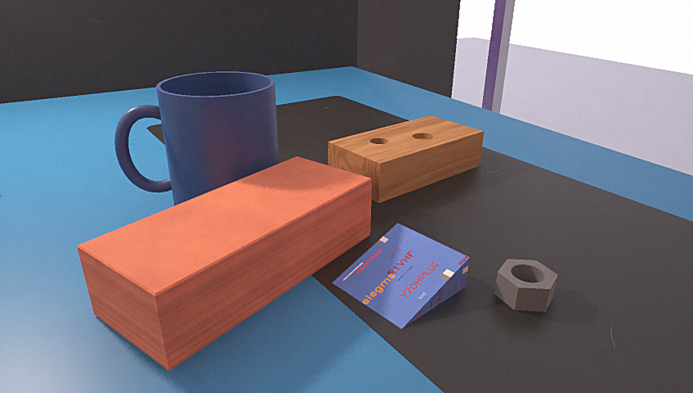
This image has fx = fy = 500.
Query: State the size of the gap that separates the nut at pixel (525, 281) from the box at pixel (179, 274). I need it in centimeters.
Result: 10.6
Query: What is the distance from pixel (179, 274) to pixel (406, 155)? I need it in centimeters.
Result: 24.8
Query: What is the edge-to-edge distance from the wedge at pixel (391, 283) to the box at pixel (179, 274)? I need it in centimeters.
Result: 1.6
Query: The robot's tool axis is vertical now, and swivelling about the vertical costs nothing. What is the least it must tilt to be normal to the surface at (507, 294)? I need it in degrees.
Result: 90
